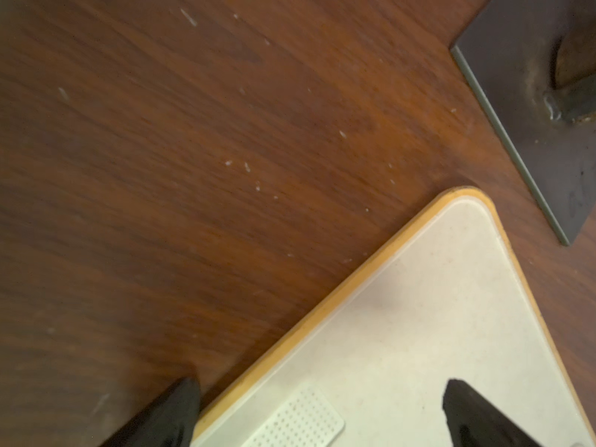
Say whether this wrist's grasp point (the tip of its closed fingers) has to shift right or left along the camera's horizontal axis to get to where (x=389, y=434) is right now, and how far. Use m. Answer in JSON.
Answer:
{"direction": "right", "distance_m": 0.037}

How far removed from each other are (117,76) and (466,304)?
0.585 ft

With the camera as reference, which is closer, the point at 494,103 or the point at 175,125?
the point at 175,125

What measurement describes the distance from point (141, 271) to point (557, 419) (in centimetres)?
25.8

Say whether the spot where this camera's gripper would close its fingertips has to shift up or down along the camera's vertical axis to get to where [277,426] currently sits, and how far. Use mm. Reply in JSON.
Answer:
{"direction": "down", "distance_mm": 23}

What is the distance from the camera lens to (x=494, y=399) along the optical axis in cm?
13.1

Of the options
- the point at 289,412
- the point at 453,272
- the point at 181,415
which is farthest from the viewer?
the point at 453,272

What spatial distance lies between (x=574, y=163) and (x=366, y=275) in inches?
6.19

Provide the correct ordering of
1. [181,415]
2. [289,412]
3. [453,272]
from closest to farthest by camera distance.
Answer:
[181,415] → [289,412] → [453,272]

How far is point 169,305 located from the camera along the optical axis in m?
0.094

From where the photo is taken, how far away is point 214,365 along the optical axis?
97 millimetres

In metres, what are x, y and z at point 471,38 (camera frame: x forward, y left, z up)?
(0.126, -0.089, 0.088)

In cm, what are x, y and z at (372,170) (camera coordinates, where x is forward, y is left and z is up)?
(11.5, -3.5, 2.2)

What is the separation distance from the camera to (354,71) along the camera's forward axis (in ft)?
0.374

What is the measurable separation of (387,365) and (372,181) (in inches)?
3.24

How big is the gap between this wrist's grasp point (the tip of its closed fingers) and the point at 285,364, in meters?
0.017

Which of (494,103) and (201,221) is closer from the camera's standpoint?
(201,221)

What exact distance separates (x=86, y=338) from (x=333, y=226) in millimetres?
96

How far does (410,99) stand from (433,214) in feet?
0.176

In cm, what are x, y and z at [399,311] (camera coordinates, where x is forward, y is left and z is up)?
(11.6, -5.0, -4.1)

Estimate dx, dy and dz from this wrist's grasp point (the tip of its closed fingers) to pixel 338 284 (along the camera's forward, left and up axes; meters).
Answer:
(0.019, -0.010, 0.030)

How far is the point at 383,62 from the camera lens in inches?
4.64

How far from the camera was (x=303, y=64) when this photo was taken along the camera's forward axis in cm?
10.9

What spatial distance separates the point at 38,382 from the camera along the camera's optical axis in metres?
0.085

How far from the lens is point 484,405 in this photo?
6.9 centimetres

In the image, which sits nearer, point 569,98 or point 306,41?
point 306,41

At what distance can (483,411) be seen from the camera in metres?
0.066
